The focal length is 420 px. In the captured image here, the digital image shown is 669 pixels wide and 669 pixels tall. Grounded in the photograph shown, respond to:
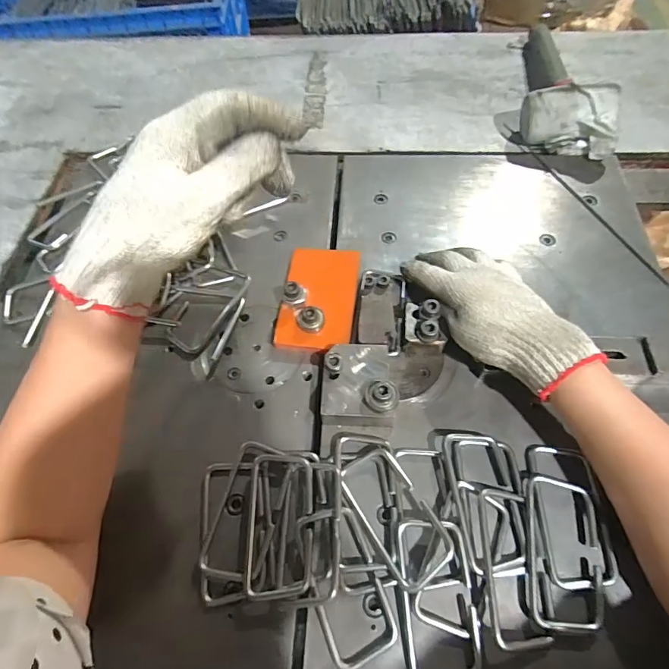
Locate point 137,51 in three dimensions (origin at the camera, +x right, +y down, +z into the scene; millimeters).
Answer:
(-339, -486, 724)

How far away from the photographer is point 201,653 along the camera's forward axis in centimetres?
31.6

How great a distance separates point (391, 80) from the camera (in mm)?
668

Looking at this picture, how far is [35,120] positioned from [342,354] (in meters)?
0.641

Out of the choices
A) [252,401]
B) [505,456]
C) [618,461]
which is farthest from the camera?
[252,401]

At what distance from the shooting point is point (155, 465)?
1.213 feet

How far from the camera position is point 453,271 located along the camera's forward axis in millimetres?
404

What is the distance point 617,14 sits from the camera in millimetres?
1000

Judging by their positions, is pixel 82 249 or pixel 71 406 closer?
pixel 82 249

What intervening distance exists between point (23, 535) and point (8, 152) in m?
0.588

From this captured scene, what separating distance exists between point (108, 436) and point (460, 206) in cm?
44.8

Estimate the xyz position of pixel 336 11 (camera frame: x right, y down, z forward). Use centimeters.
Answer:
(0.6, -105.2, 137.1)

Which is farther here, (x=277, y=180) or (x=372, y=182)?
(x=372, y=182)

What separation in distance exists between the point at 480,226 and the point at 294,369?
0.284 metres

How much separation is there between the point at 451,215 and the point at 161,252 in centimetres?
37.0

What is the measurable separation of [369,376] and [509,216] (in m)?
0.289

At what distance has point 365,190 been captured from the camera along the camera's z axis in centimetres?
54.0

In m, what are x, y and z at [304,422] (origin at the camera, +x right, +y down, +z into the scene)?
(-0.028, 0.082, 0.390)

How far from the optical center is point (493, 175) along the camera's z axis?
54.1 cm

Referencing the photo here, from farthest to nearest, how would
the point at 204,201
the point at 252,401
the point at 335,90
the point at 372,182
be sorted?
1. the point at 335,90
2. the point at 372,182
3. the point at 252,401
4. the point at 204,201

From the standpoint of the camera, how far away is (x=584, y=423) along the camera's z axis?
0.321 m

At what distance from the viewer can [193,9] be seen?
128.6 centimetres
